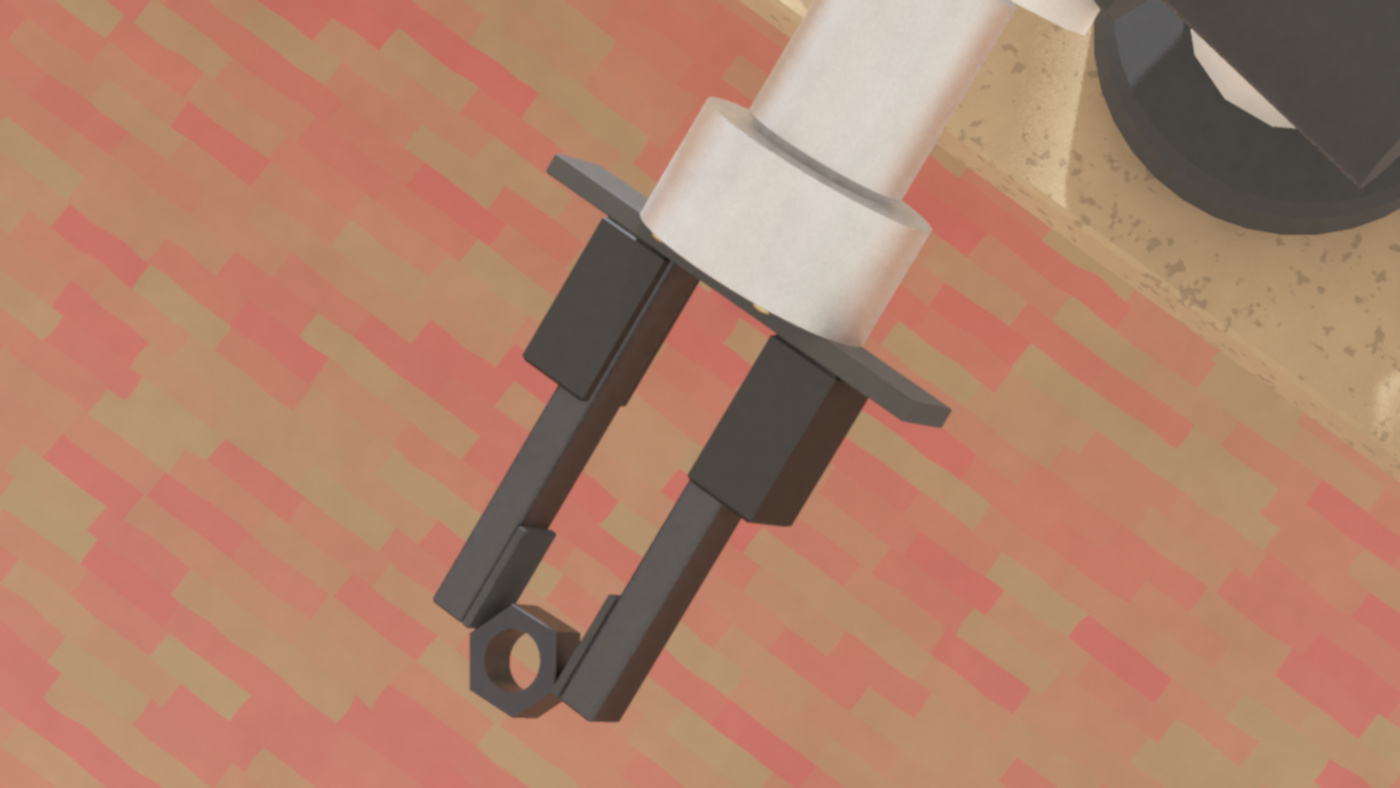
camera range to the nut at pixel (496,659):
1.06 meters.
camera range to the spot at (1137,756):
2.14 meters.
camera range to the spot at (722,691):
2.14 meters.
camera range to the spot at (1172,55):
1.37 meters.
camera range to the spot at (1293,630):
2.15 meters.
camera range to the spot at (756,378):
1.02 meters.
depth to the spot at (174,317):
2.18 meters.
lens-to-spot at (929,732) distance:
2.14 meters.
